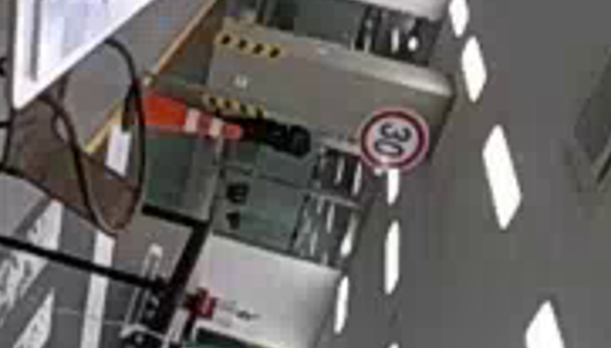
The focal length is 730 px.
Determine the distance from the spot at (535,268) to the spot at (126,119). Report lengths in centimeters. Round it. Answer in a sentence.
The actual distance between the spot at (535,268) and the spot at (126,119) is close to 277 cm.

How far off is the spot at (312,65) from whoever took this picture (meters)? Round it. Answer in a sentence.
The spot at (312,65) lies at roughly 8.28 m from the camera.

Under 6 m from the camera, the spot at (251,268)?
No

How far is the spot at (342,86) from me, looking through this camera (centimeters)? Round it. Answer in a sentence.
Relative to the camera, the spot at (342,86) sits at a depth of 834 cm.

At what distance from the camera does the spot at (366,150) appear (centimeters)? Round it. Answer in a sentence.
Looking through the camera, the spot at (366,150) is about 517 cm away.

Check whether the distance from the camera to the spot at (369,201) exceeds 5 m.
Yes

